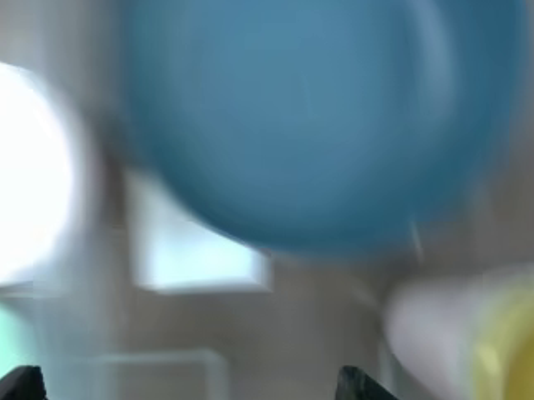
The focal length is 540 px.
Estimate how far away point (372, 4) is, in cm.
30.2
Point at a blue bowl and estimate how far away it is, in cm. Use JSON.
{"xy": [326, 33], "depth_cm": 30.8}
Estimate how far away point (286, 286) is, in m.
0.335
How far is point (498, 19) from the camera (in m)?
0.269
